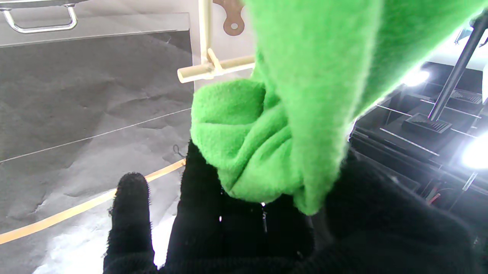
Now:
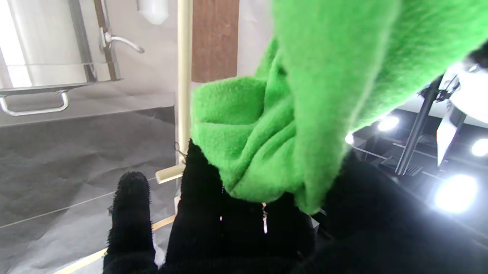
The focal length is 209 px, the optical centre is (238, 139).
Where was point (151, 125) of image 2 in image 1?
[167, 52]
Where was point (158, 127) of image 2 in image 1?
[173, 55]
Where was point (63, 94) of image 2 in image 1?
[70, 9]
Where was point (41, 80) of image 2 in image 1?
out of view
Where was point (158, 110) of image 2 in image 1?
[173, 34]
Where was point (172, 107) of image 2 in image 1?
[187, 32]
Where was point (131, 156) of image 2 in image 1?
[149, 86]
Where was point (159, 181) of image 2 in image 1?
[181, 79]
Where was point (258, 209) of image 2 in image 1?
on the gripper
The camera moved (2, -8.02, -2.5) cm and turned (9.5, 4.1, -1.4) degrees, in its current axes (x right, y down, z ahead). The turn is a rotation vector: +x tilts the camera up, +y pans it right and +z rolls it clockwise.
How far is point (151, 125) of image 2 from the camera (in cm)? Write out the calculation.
Same point in image 1: (167, 52)
Lens distortion: small
Without the rotation = (167, 52) rotated by (-9.5, -4.1, 1.4) degrees = (156, 87)
Disparity in y = 87 − 125 = -38 px
Pixels from centre = 87 − 139 = -52 px
Depth = (focal length × move down − pixels from centre × move ahead) / disparity = (209 × (-8.02) − (-52) × (-2.5)) / (-38) = (-1676.18 − 130) / (-38) = -1806.18 / (-38) = 47.5 cm
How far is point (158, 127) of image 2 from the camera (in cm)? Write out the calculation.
Same point in image 1: (173, 55)
Lens distortion: small
Without the rotation = (173, 55) rotated by (-9.5, -4.1, 1.4) degrees = (162, 90)
Disparity in y = 90 − 127 = -37 px
Pixels from centre = 90 − 139 = -49 px
Depth = (focal length × move down − pixels from centre × move ahead) / disparity = (209 × (-8.02) − (-49) × (-2.5)) / (-37) = (-1676.18 − 122.5) / (-37) = -1798.68 / (-37) = 48.6 cm
